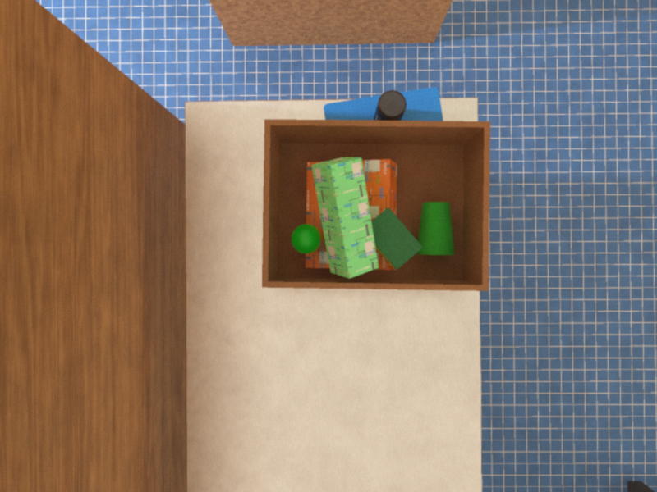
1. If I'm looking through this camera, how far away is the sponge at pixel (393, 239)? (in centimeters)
105.4
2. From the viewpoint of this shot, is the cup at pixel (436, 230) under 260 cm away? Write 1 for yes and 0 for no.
1
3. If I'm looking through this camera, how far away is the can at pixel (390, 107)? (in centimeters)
106.9
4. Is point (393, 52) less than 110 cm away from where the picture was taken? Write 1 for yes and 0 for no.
0
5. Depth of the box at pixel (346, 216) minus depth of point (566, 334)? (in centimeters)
-80.6
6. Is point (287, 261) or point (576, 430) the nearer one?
point (287, 261)
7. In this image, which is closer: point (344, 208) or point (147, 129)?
point (344, 208)
